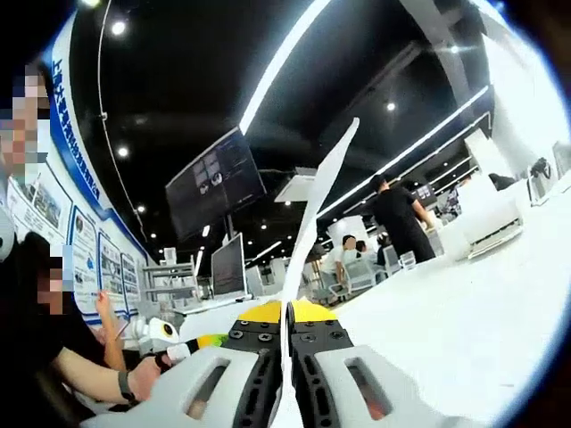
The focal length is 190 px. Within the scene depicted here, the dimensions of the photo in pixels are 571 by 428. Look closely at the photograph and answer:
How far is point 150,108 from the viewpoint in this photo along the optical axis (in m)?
1.519

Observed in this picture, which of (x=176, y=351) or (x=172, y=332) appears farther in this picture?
(x=172, y=332)

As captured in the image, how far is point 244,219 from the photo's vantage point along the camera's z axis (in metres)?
4.670

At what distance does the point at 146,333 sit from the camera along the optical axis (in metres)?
0.192

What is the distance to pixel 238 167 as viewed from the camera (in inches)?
29.72

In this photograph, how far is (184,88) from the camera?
1.513 metres

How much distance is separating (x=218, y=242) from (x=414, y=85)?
5.579m

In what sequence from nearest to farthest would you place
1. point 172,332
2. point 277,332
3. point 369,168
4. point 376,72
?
point 277,332 < point 172,332 < point 376,72 < point 369,168

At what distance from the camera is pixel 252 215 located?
456.4cm

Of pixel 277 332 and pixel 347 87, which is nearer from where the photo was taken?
pixel 277 332

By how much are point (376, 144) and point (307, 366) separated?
3796mm

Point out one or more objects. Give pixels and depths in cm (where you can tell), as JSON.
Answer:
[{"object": "wall monitor", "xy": [214, 183], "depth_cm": 80.3}, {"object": "table", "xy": [464, 312]}, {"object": "papers", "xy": [317, 205]}]

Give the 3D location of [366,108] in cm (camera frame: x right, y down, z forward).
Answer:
(121.0, -163.8, 230.6)

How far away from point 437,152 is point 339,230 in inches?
156.23

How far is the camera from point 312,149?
9.831ft

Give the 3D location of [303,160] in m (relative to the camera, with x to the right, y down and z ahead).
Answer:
(0.317, -1.007, 3.216)

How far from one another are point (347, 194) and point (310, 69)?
11.408 feet

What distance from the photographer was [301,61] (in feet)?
5.121
